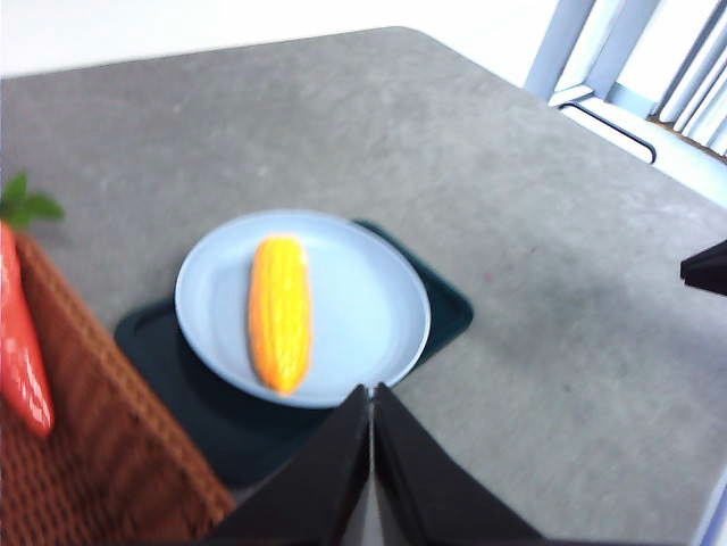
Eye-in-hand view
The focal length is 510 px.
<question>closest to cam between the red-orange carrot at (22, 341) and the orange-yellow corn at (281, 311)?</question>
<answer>the red-orange carrot</answer>
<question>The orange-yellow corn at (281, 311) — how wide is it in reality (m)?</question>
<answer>0.047 meters</answer>
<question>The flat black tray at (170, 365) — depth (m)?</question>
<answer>0.371 meters</answer>
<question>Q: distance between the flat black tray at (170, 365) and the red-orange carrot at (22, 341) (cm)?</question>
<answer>9.3 centimeters</answer>
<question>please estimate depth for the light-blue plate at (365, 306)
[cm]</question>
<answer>45.4 centimeters</answer>
